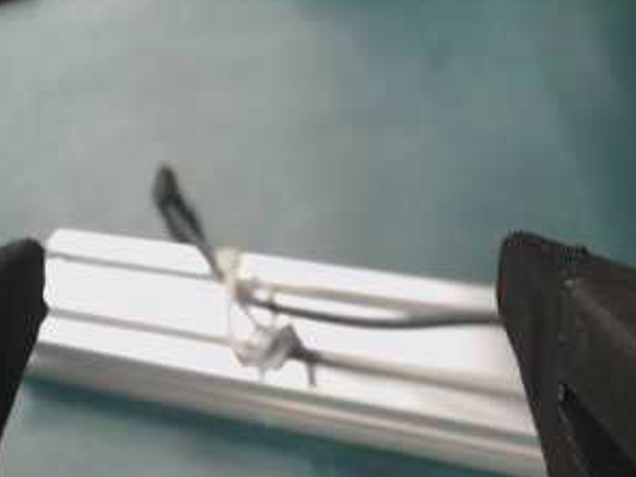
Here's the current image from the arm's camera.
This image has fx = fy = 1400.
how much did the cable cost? i can't tell what the cable cost from a photo.
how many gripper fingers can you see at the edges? two
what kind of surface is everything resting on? it's a plain blue-green surface.
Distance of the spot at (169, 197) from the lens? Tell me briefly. Approximately 643 mm.
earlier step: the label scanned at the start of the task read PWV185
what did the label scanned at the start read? PWV185
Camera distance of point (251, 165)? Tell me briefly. That's 645 mm.
